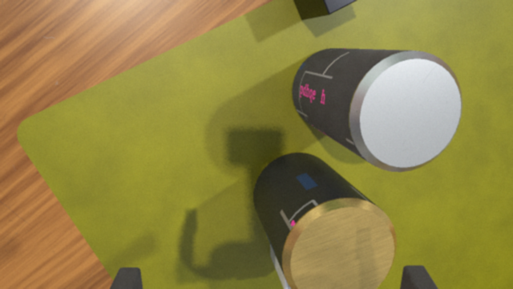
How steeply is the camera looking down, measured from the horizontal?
72 deg.
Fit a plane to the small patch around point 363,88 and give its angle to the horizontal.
44 deg.
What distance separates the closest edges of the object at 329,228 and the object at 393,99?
0.023 metres.
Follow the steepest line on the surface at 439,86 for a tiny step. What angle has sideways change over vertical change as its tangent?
90 deg.
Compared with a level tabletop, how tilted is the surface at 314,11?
90 deg.
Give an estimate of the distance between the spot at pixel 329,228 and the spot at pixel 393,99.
0.082 metres.
